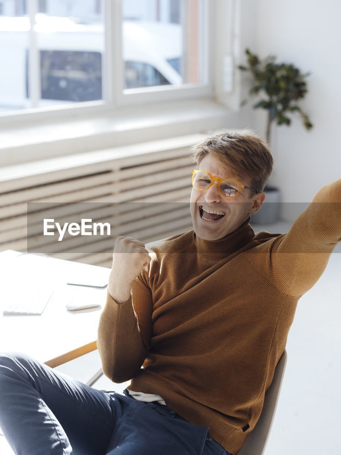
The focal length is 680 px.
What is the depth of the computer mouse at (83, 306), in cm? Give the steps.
Opposite edges: (65, 307), (99, 303)
Physical size ≈ 9.6 cm
Size in the image = √((99 - 65)² + (307 - 303)²) = 34 px
Distance from the camera = focal length · physical size / size in the image = 680 · 9.6 / 34 = 192.0 cm
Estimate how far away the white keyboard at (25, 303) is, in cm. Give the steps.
Opposite edges: (3, 314), (53, 290)
Physical size ≈ 15.9 cm
Size in the image = √((53 - 3)² + (314 - 290)²) = 55 px
Distance from the camera = focal length · physical size / size in the image = 680 · 15.9 / 55 = 196.6 cm
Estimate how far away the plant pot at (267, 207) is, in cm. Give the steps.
Opposite edges: (271, 185), (253, 225)
Physical size ≈ 34.8 cm
Size in the image = √((271 - 253)² + (225 - 185)²) = 44 px
Distance from the camera = focal length · physical size / size in the image = 680 · 34.8 / 44 = 537.8 cm
